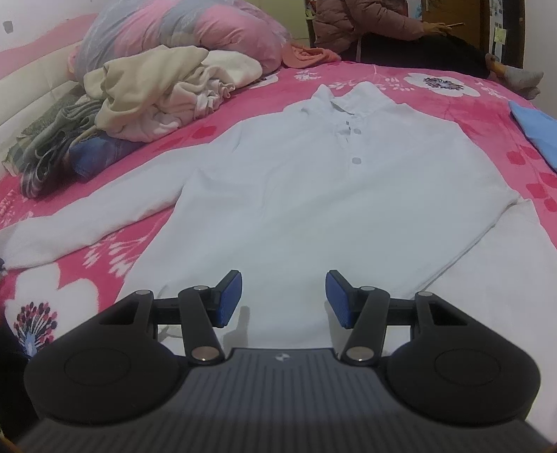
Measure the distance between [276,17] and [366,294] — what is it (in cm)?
220.7

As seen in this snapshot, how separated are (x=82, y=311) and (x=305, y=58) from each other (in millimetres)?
926

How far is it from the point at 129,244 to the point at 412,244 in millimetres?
283

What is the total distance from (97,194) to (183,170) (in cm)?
15.8

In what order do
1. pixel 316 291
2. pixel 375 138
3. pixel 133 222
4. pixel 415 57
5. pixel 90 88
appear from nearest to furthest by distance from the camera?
pixel 316 291, pixel 133 222, pixel 375 138, pixel 90 88, pixel 415 57

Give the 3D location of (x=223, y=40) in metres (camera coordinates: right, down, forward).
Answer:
(-0.154, -0.507, 0.580)

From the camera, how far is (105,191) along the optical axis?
1.129 ft

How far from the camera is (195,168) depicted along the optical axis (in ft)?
1.023

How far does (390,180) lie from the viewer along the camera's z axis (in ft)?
0.857

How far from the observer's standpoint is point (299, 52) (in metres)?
0.843

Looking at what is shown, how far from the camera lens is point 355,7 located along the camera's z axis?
61.9 cm

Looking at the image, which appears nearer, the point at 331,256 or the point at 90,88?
the point at 331,256

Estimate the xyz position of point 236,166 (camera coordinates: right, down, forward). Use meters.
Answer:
(-0.055, -0.079, 0.335)

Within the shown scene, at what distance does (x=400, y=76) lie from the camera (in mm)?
591

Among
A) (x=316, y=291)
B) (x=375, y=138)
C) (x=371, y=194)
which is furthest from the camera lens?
(x=375, y=138)

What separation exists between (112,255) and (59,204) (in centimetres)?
26.4

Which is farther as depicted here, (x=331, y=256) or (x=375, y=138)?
(x=375, y=138)

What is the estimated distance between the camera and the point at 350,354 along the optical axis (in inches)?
2.30

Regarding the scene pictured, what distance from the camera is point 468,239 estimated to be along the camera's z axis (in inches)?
7.32

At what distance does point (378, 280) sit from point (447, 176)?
0.171m

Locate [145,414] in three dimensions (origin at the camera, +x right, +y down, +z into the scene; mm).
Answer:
(-26, 38, 37)

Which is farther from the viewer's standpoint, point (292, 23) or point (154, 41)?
point (292, 23)

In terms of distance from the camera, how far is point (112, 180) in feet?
1.187
